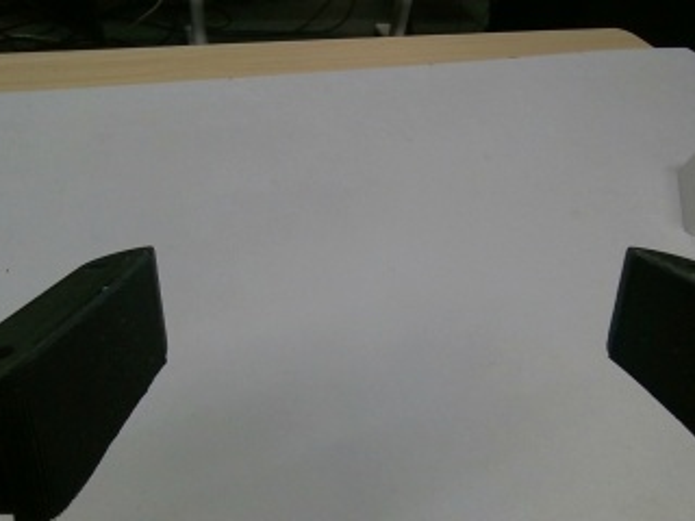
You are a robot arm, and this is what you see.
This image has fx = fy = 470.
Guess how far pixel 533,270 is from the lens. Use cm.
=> Approx. 30.7 cm.
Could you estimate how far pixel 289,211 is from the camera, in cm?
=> Approx. 30.9 cm.
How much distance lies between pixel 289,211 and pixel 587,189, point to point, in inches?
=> Approx. 9.4 in.
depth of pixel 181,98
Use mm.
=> Approx. 383 mm.
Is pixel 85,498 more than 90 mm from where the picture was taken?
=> Yes.
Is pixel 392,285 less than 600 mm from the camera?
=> Yes.
